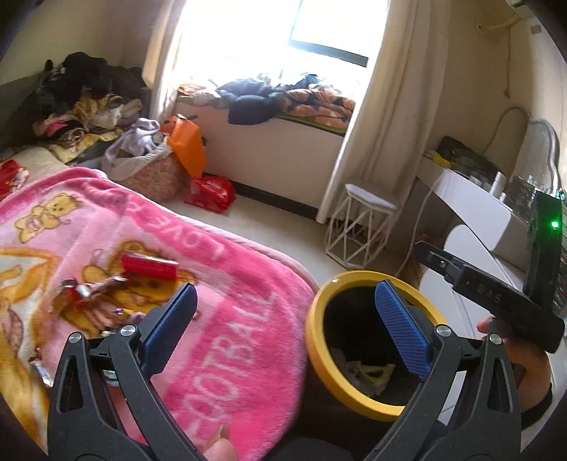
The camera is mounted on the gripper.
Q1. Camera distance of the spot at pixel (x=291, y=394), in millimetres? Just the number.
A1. 194

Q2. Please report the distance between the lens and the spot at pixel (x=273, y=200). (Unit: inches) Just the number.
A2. 64.8

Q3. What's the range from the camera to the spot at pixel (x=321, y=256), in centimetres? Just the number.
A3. 126.9

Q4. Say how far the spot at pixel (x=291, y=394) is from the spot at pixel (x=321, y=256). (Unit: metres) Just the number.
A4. 1.097

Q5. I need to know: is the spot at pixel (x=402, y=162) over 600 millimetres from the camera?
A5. Yes

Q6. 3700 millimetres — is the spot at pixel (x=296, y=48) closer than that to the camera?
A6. Yes

